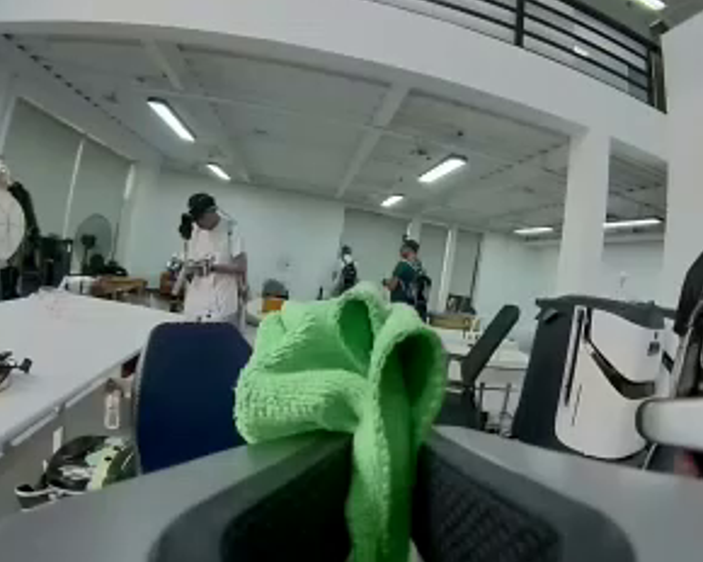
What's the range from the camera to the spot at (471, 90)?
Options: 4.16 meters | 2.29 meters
2.29 meters
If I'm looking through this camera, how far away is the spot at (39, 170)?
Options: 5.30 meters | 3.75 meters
3.75 meters
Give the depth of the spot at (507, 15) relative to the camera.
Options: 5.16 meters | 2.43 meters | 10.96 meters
2.43 meters
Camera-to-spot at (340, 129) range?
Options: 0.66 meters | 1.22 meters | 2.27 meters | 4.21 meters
4.21 meters
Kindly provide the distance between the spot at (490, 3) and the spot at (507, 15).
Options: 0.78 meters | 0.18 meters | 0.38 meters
0.18 meters
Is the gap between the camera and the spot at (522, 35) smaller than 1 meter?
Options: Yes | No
No
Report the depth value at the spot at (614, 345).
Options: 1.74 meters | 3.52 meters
1.74 meters
